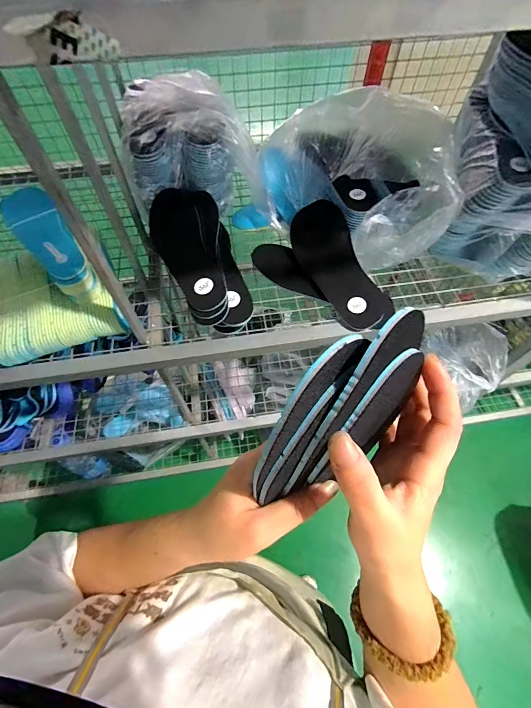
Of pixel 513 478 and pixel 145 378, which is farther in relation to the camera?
pixel 513 478

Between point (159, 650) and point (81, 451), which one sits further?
point (81, 451)

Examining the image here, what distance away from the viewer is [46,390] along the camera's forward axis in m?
0.740

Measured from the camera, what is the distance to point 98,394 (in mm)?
881

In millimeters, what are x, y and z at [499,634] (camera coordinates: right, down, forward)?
(730, 877, 1040)

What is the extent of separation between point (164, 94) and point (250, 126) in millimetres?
248

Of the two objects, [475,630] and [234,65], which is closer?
[234,65]

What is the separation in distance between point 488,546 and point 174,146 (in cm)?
150.4

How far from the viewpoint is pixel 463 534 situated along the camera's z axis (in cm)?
118.6

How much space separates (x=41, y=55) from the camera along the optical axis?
19.3 centimetres

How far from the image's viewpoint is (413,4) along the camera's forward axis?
204 mm

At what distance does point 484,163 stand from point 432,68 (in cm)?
40.5

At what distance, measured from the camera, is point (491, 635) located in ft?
3.424

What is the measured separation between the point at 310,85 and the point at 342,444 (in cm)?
81.0

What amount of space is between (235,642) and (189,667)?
0.036m

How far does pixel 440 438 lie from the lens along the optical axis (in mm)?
190

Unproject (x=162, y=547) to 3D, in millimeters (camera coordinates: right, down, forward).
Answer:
(-74, 138, 237)

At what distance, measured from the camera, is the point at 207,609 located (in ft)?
0.825

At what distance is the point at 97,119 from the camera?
462 mm

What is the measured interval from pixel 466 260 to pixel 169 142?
1.716 feet

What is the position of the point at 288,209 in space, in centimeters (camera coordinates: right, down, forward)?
(4.3, -26.7, 62.4)

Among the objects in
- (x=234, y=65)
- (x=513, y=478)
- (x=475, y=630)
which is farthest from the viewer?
(x=513, y=478)

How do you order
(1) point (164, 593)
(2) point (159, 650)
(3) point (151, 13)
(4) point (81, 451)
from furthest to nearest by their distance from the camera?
(4) point (81, 451) → (1) point (164, 593) → (2) point (159, 650) → (3) point (151, 13)
